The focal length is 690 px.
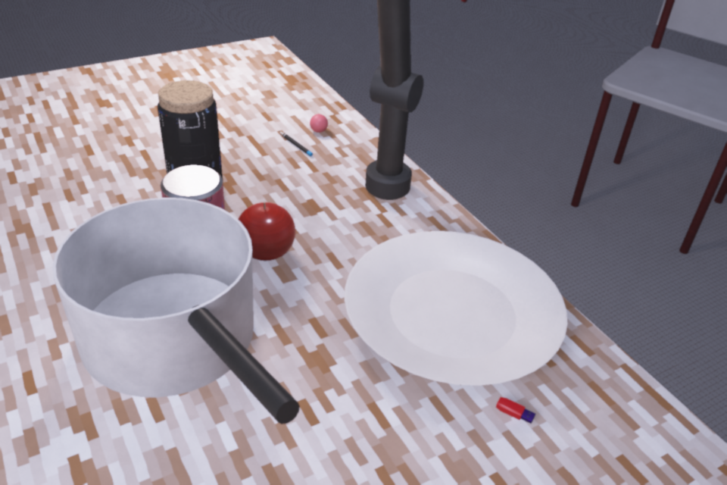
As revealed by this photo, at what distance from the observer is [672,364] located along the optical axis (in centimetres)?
184.0

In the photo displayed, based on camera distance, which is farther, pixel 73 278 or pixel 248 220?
pixel 248 220

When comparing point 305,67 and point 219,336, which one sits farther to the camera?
point 305,67

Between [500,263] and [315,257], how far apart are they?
0.791 ft

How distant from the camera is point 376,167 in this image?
40.06 inches

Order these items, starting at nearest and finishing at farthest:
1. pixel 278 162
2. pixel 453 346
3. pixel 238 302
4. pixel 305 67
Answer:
pixel 238 302 < pixel 453 346 < pixel 278 162 < pixel 305 67

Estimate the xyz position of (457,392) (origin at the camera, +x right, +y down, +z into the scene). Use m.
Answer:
(0.101, 0.162, 0.746)

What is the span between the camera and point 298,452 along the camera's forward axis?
0.678 m

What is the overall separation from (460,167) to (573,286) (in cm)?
69.6

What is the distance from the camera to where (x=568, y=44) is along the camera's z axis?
3.547 m

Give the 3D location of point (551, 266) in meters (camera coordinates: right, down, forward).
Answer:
(0.580, 0.074, 2.136)

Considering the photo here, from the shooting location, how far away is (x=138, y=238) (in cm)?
81.9

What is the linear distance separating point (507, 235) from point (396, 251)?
1.411 metres

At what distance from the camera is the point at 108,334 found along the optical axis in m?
0.662

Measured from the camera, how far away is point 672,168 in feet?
8.644

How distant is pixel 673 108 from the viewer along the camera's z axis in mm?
2021

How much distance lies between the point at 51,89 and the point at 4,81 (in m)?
0.093
